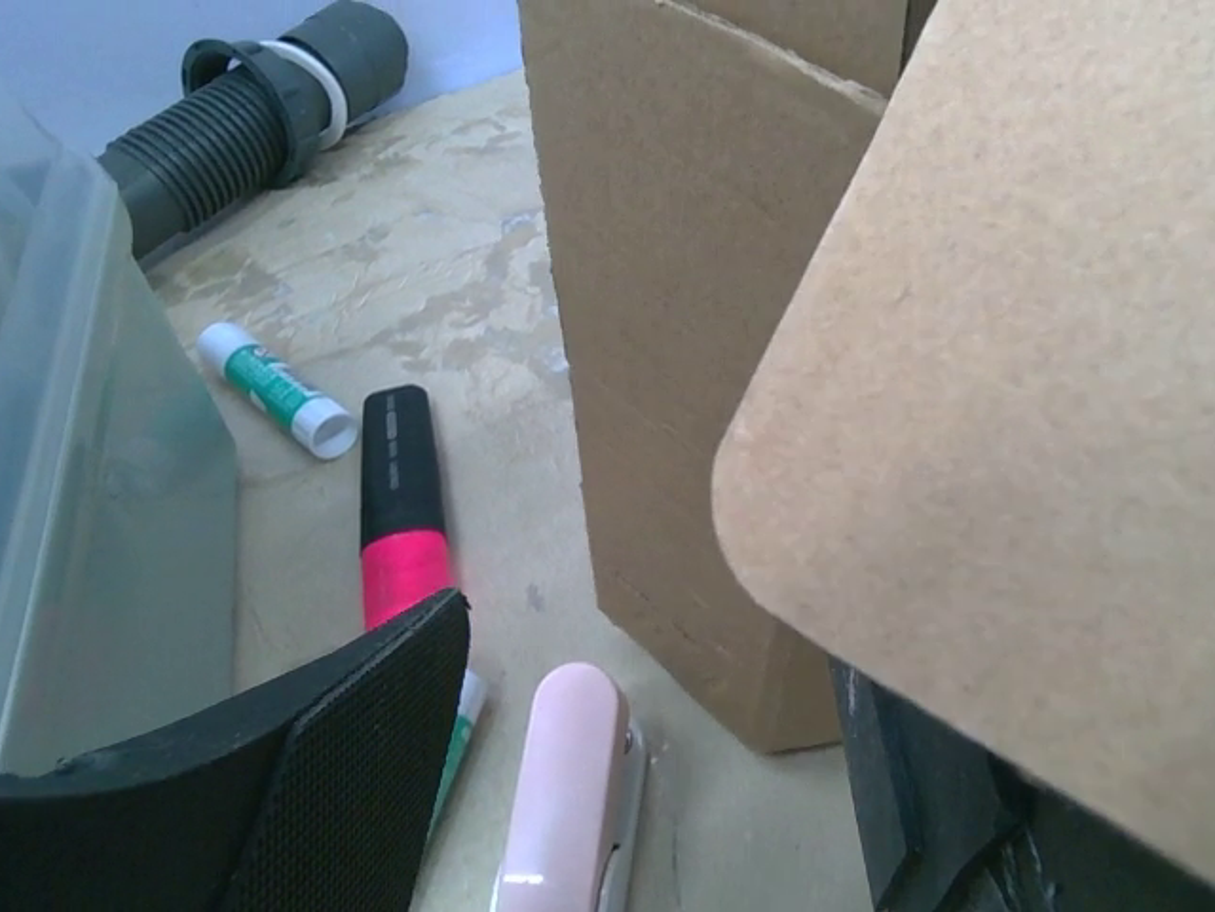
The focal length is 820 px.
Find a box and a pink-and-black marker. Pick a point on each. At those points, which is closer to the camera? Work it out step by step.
Box: pixel (709, 103), depth: about 11.2 cm
Pink-and-black marker: pixel (407, 574), depth: about 25.3 cm
Depths: 11.2 < 25.3
Closer to the camera: box
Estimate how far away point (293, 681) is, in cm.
9.7
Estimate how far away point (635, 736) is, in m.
0.227
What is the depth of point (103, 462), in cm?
19.0
